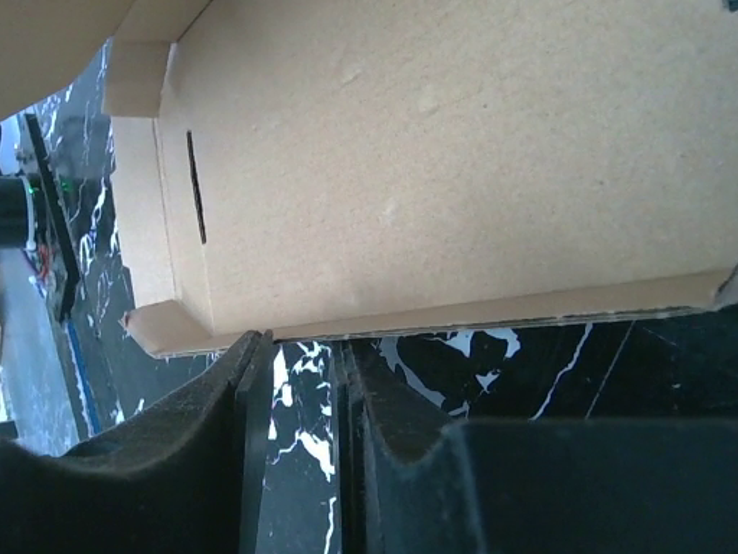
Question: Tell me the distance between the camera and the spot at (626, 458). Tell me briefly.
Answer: 0.03m from the camera.

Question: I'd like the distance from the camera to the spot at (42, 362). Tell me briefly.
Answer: Around 0.56m.

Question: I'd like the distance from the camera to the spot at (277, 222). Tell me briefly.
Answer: Around 0.19m.

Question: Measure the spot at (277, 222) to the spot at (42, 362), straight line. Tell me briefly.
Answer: It's about 0.49m.

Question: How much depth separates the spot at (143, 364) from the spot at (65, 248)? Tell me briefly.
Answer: 0.12m more distance.

